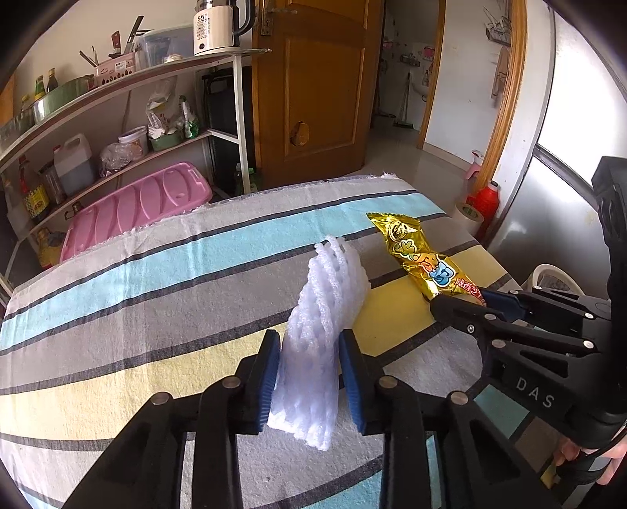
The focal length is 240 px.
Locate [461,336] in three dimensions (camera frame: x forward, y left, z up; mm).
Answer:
(138, -103, -43)

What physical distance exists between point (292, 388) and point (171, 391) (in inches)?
2.86

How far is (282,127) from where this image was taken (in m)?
0.888

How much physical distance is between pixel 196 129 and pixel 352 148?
0.878 m

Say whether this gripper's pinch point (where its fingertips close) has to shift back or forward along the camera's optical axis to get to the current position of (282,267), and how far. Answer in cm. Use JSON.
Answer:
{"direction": "forward", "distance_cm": 4.4}

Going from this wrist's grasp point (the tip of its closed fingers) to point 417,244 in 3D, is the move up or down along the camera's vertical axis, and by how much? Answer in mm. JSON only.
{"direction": "up", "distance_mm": 55}

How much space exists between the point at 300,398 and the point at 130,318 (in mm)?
131

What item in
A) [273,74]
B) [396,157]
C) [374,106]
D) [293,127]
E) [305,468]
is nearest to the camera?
[305,468]

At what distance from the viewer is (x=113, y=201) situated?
592 mm

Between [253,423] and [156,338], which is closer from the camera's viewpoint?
[253,423]

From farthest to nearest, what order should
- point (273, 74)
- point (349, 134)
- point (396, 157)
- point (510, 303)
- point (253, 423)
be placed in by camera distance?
point (396, 157), point (349, 134), point (273, 74), point (510, 303), point (253, 423)

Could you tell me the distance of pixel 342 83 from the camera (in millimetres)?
909

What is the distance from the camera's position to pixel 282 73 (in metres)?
0.701

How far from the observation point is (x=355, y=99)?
103.3 centimetres

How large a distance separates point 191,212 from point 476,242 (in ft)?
0.968

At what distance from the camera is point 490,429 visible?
1.77 inches

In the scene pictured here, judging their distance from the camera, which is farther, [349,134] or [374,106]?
[374,106]

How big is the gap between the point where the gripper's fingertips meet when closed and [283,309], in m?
0.029

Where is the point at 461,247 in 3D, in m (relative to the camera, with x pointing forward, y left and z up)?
(0.202, -0.148, 0.026)

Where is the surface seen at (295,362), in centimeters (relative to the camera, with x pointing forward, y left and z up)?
(10.4, 0.7, -4.0)

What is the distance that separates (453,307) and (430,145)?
251.3cm

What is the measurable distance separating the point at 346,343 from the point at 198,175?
76.8 cm

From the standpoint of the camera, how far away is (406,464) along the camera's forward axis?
0.041 meters

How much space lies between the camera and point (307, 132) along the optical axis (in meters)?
0.989

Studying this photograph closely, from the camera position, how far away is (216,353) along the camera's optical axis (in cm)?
12.7

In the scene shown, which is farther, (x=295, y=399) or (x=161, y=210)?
(x=161, y=210)

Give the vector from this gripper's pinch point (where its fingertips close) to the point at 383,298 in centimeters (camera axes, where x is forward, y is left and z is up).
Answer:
(2.9, -5.0, 1.8)
